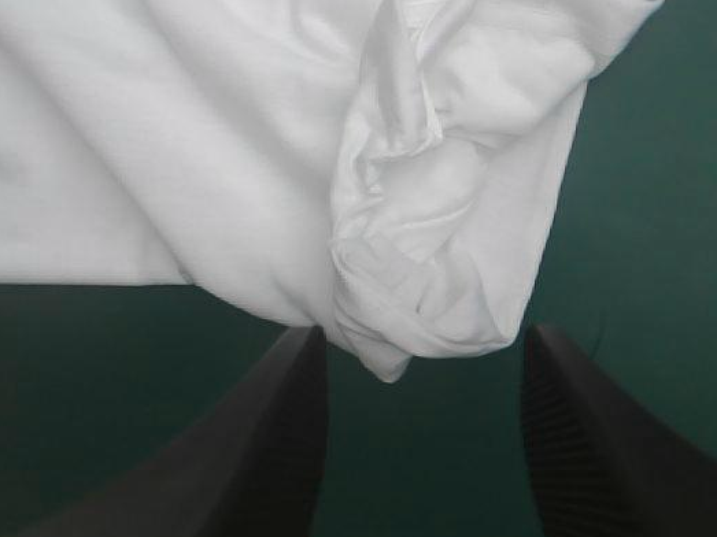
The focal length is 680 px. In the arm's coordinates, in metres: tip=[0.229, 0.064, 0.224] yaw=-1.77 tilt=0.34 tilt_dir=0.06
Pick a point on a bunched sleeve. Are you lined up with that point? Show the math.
Bunched sleeve: at (427, 243)
Spot straight below the gripper: (444, 273)
Offset right in the image ~ -0.007 m
Offset up in the image ~ 0.011 m
Image right, in the arm's axes = (cos(yaw), sin(yaw)) = (cos(-1.77), sin(-1.77)) = (-0.198, -0.980)
Image up, in the arm's axes = (-sin(yaw), cos(yaw)) = (0.980, -0.198)
Move = offset right * image right + offset up * image up = -0.007 * (-0.198, -0.980) + 0.011 * (0.980, -0.198) = (0.012, 0.005) m
Target = tip + move = (0.229, 0.064) + (0.012, 0.005) = (0.241, 0.069) m
Distance to move = sqrt(0.012**2 + 0.005**2) = 0.013 m
Lined up (within 0.02 m)? 0.013 < 0.02, so yes
